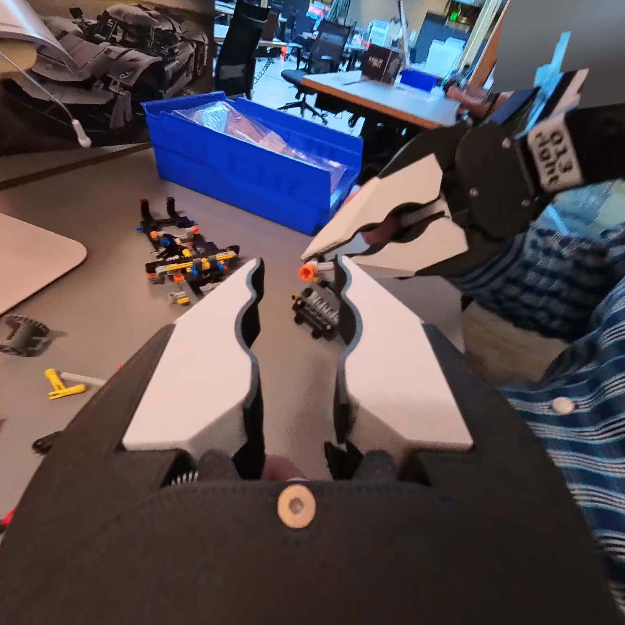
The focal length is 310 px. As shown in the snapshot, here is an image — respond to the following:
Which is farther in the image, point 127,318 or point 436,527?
point 127,318

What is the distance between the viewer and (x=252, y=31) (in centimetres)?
190.5

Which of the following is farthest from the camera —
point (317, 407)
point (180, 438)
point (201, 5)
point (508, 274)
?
point (201, 5)

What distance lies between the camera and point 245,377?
0.251ft

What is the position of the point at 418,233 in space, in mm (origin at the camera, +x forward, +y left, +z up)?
(187, -64, 48)

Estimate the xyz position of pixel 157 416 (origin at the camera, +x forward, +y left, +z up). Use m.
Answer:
(0.067, 0.034, -0.022)

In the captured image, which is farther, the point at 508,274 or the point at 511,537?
the point at 508,274

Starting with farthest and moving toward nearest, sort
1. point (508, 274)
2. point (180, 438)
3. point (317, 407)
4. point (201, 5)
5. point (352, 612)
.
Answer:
point (201, 5) > point (508, 274) > point (317, 407) > point (180, 438) > point (352, 612)

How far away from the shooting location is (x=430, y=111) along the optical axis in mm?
1556

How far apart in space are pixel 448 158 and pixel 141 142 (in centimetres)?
57.8

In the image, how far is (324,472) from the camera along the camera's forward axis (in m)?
0.231

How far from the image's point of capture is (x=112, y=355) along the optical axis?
0.811 ft

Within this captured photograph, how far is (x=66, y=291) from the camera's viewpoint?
27.7 cm

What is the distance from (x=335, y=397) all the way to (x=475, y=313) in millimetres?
1762

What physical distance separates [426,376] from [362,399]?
18 millimetres

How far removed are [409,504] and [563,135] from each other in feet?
0.688

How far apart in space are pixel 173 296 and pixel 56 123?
39.1 cm

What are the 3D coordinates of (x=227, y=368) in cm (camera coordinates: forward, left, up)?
(7.8, 2.2, -1.4)

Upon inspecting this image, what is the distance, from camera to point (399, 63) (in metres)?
2.052

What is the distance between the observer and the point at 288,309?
0.336 meters

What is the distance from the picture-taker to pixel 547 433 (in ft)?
0.753

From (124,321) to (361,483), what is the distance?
281 mm

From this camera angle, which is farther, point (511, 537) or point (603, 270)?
point (603, 270)
